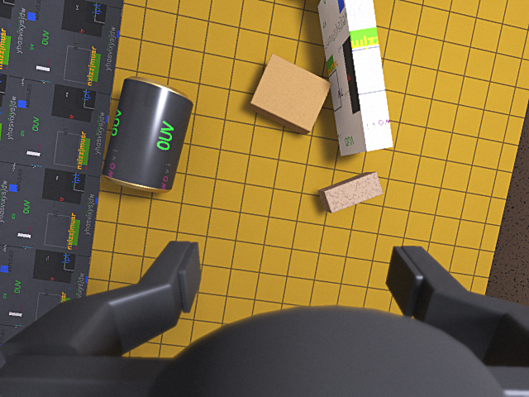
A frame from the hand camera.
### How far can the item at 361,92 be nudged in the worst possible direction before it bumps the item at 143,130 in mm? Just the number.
171

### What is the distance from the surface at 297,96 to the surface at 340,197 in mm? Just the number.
130

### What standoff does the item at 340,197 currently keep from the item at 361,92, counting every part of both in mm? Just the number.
26

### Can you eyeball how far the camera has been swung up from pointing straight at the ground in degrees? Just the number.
6

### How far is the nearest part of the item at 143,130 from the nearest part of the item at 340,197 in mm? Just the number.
174

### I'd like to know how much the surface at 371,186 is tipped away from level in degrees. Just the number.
0

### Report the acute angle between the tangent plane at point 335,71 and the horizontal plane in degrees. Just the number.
90

